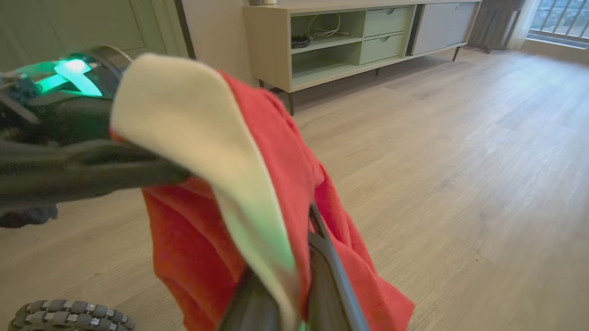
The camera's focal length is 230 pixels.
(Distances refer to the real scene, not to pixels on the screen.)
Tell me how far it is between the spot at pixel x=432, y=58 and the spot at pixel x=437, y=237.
7.5ft.
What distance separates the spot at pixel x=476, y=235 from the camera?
2.3ft.
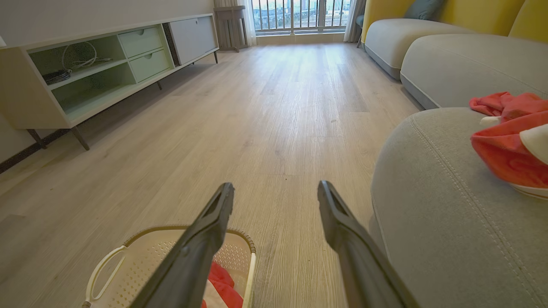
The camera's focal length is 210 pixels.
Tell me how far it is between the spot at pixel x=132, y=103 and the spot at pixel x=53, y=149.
2.1ft.
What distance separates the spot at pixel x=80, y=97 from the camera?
4.2ft.
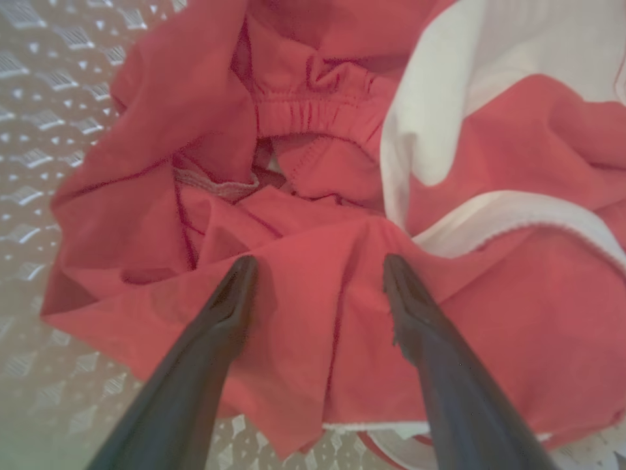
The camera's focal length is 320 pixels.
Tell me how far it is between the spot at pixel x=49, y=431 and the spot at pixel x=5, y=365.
0.1ft.
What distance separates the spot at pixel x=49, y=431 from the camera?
0.4ft.
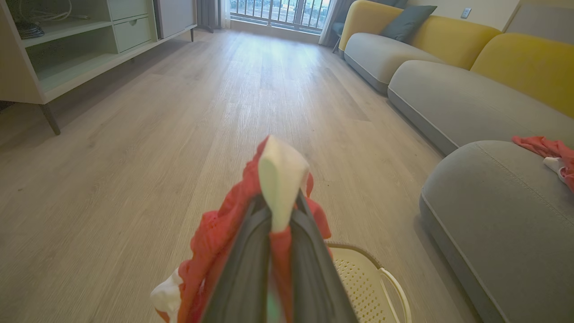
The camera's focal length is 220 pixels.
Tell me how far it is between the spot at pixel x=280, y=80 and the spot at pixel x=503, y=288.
5.6ft.
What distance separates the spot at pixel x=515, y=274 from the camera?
1.4ft.
